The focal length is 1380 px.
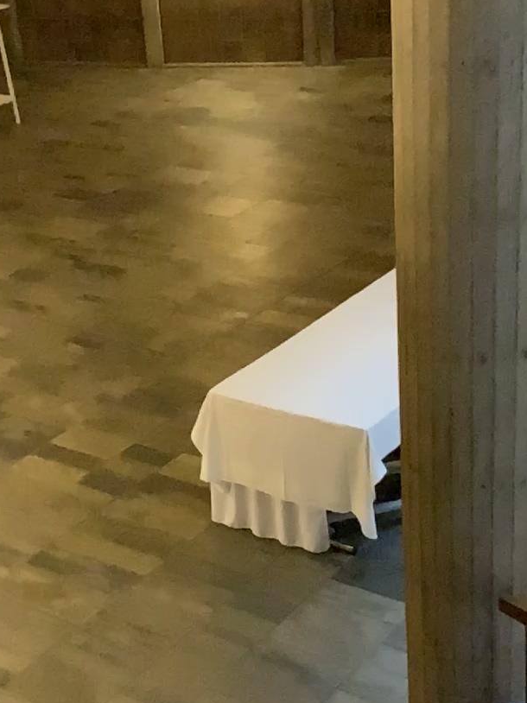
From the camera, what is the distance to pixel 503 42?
369 cm

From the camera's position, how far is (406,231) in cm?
395

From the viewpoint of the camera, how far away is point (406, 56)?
12.3ft

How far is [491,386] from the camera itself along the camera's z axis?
4.10 metres

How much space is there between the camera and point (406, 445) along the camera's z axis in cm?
430

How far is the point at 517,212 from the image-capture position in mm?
3847

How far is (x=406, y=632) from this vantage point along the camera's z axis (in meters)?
4.57

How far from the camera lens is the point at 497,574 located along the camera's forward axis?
436 cm
